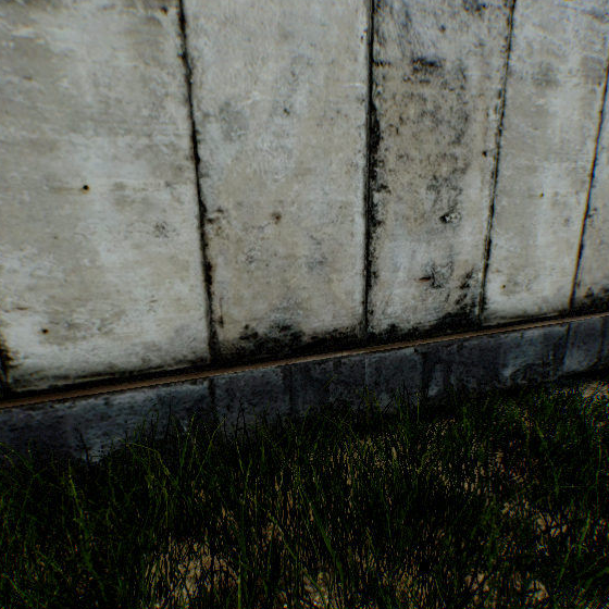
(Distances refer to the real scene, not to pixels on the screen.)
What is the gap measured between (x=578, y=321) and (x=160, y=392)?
418 cm

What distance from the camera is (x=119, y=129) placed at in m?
2.04

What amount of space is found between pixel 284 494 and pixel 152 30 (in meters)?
2.83

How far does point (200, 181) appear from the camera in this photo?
7.34 ft

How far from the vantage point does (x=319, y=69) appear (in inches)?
93.7

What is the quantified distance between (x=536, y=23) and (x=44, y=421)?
4.66 metres

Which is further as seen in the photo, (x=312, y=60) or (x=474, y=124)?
(x=474, y=124)

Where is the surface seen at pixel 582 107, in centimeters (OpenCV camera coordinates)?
(250, -177, 327)

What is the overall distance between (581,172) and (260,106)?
3.13 meters

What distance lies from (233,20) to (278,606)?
3241 mm

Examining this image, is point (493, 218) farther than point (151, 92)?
Yes

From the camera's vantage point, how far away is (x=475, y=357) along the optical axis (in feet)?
10.9

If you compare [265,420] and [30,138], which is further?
[265,420]

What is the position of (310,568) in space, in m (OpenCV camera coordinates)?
(0.03, 1.37, 1.75)

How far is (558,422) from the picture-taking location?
109 inches

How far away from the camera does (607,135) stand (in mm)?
3448

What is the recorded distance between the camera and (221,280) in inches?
94.1

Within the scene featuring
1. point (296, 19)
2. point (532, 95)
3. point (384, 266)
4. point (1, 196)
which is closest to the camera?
point (1, 196)

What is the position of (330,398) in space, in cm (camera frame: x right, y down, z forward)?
(21, 78, 283)

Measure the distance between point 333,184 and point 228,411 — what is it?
1.83 m

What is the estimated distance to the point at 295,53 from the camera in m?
2.31

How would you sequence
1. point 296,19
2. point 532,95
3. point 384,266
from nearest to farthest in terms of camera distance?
point 296,19, point 384,266, point 532,95

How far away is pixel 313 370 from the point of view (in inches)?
108
